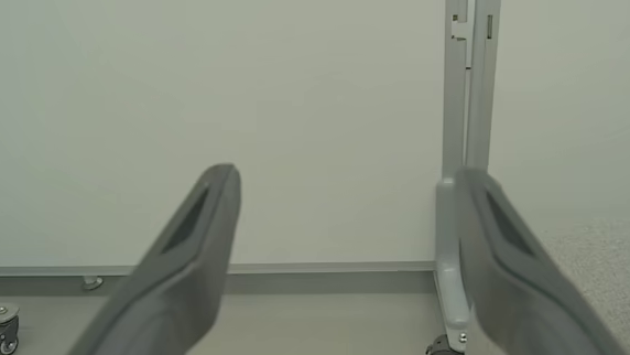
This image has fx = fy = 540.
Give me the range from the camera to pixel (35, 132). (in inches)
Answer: 35.4
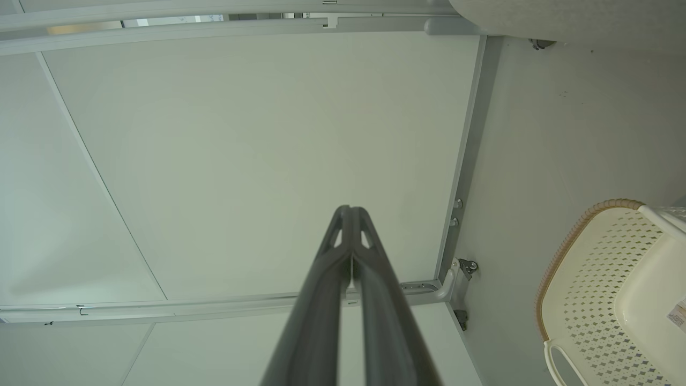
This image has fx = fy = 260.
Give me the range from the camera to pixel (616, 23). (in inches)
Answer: 6.8
